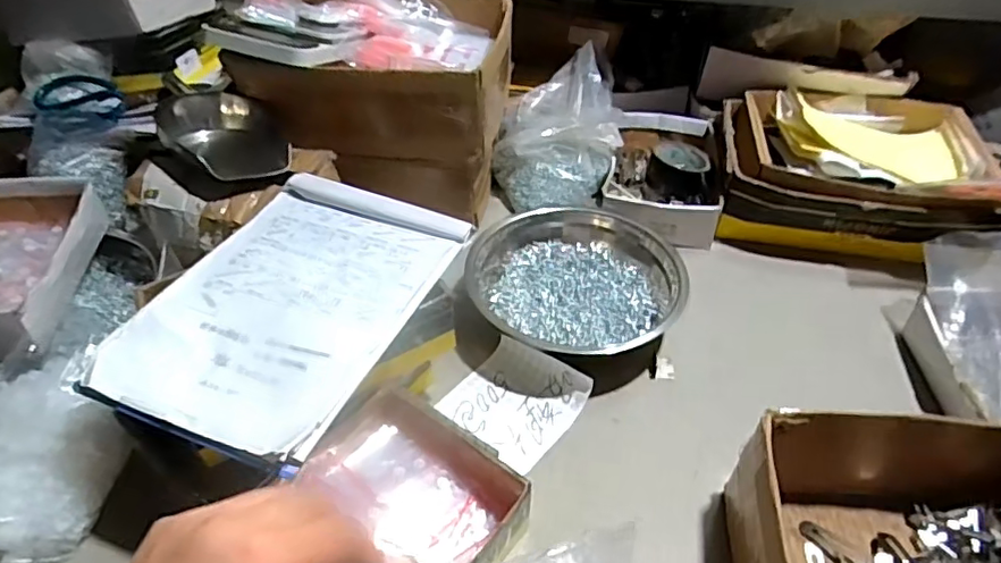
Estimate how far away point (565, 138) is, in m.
0.868
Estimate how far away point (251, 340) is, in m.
0.574
